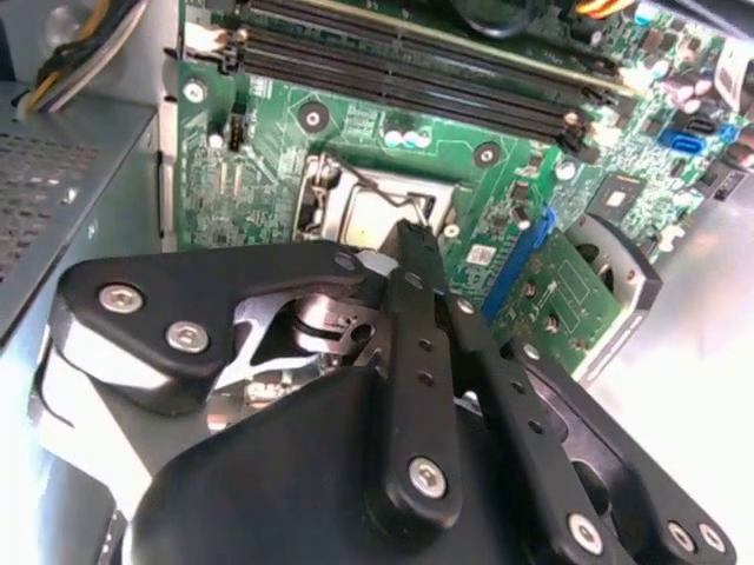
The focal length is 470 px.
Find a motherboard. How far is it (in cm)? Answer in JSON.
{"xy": [338, 118], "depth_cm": 18.4}
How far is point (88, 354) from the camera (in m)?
0.07
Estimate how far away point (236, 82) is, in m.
0.17
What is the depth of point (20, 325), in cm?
9.3
